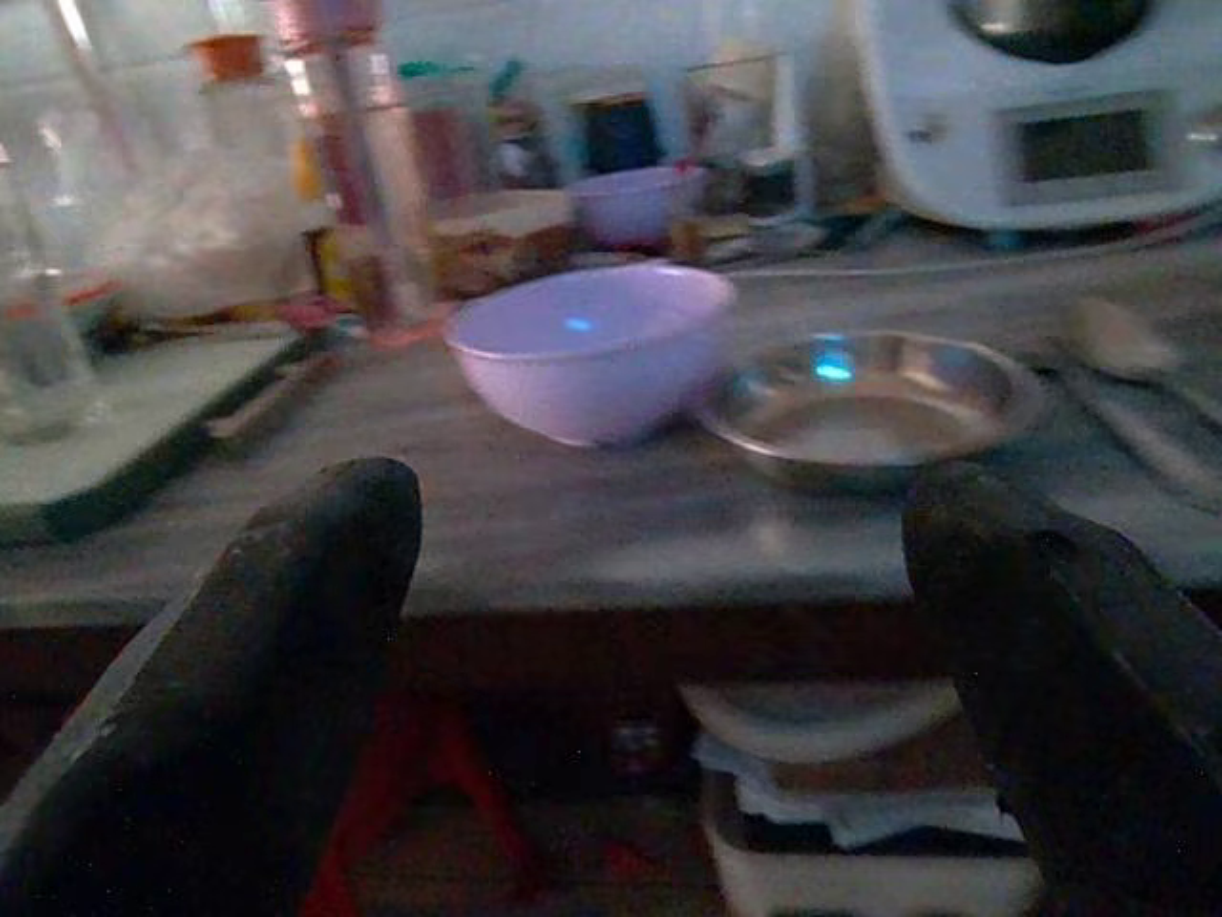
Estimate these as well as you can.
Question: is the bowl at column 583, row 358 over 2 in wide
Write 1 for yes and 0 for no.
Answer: 1

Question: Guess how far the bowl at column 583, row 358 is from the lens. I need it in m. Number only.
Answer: 0.334

